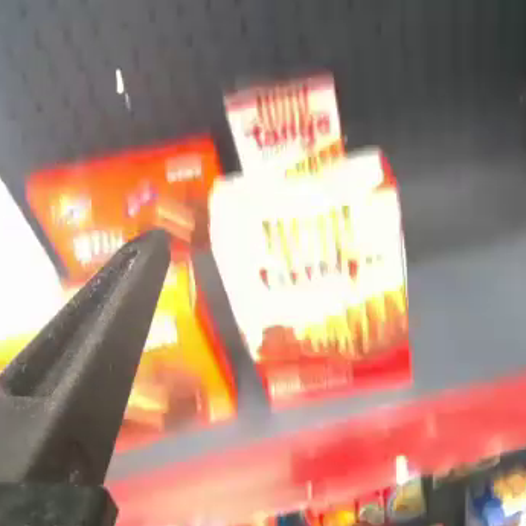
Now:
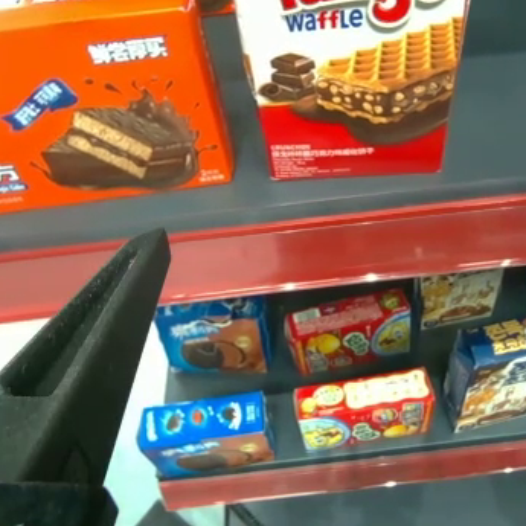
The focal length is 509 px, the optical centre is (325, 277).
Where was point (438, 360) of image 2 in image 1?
[454, 520]
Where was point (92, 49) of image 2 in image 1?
hidden
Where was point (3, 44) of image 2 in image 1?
hidden
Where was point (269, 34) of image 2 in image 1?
[256, 312]
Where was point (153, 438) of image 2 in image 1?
out of view
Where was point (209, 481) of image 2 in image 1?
out of view
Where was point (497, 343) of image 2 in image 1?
[506, 503]
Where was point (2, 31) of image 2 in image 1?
hidden
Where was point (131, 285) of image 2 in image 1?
on the gripper
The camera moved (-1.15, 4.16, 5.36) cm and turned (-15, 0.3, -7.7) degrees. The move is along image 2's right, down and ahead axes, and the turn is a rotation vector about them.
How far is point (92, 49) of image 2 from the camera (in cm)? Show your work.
In image 1: hidden, so can't triangulate
Estimated depth ≈ 19.8 cm
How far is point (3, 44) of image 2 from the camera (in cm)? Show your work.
In image 1: hidden, so can't triangulate
Estimated depth ≈ 19.5 cm
